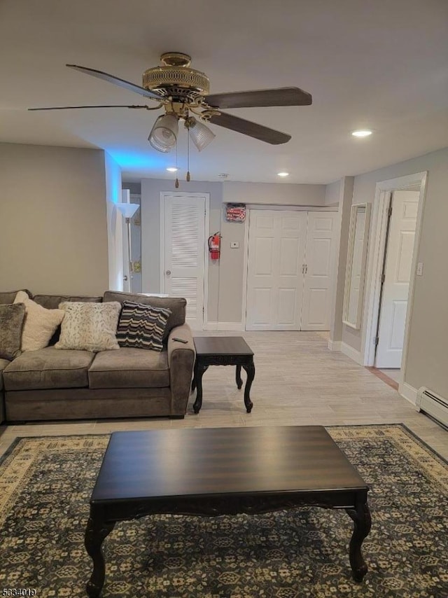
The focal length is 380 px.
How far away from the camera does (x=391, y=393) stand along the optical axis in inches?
153

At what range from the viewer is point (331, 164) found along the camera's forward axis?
4.23 m

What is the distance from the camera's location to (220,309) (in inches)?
250

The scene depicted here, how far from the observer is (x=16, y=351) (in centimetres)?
324

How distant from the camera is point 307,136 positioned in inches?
119

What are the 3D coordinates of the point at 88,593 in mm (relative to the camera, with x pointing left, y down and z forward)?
(577, 1253, 1615)

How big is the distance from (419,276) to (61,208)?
3.63 meters

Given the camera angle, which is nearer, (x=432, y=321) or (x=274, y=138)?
(x=274, y=138)

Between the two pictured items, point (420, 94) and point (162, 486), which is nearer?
point (162, 486)

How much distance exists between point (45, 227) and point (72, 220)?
0.90 ft

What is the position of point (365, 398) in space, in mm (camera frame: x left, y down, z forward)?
(-1403, 987, 3754)

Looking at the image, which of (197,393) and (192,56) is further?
(197,393)

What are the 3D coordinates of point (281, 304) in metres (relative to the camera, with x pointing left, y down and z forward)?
(-0.99, 0.09, 6.50)

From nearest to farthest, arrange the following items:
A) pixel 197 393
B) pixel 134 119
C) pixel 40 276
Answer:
pixel 134 119, pixel 197 393, pixel 40 276

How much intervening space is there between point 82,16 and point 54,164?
8.83 feet

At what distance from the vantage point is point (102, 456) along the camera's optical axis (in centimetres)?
264

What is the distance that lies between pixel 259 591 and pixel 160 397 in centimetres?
170

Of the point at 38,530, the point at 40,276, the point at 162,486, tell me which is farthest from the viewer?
the point at 40,276

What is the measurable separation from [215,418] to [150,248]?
356 cm

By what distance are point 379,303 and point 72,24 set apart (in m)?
4.16

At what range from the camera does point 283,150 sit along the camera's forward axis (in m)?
3.58

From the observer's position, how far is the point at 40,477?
2385mm

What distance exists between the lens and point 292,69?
72.0 inches
